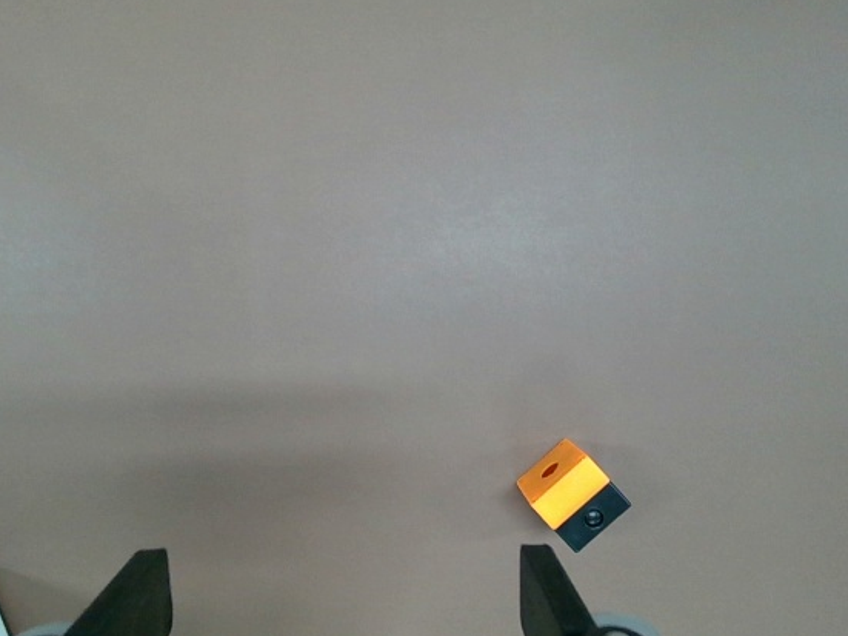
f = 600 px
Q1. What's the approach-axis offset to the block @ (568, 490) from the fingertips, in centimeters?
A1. 38.0 cm

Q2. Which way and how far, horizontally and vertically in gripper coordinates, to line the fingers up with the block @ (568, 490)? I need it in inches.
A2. 7.3 in right and 5.0 in down

